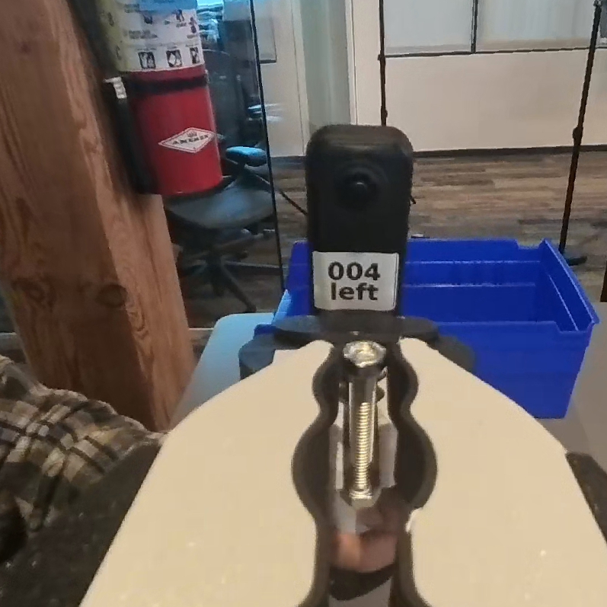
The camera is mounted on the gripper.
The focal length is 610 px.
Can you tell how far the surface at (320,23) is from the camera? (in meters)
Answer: Around 4.612 m.
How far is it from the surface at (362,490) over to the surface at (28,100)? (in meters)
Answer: Roughly 0.706 m.
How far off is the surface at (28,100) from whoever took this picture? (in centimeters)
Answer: Its depth is about 73.4 cm.
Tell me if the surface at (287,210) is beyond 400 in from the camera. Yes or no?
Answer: No.
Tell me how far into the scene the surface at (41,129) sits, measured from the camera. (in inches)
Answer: Its depth is about 29.3 in.
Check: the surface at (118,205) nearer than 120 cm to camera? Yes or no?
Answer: Yes.
